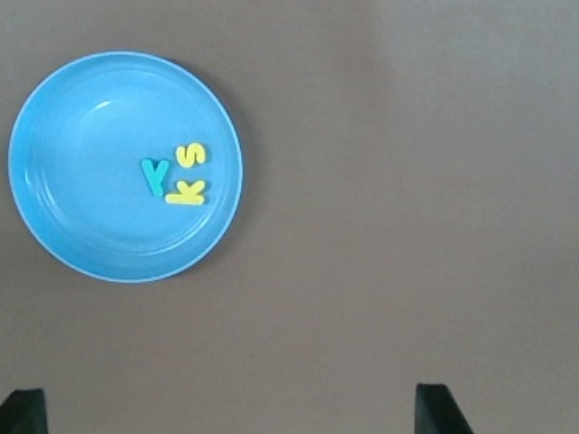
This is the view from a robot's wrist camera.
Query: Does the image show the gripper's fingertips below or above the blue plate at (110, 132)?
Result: below
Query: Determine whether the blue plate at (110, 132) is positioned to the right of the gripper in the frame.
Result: nope
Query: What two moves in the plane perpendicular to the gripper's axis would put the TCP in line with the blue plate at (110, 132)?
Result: left by 13.2 centimetres and up by 5.5 centimetres
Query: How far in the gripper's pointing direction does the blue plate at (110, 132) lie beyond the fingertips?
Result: about 38.3 centimetres
